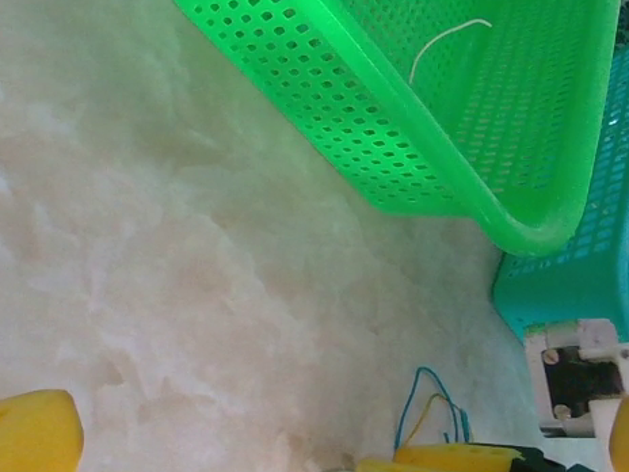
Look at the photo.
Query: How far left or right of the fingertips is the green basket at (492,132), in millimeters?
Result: From here, 94 mm to the right.
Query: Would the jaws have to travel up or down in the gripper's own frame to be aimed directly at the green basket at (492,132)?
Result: You'd move down.
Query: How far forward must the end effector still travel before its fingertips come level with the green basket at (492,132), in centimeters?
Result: Looks like 26.2 cm.
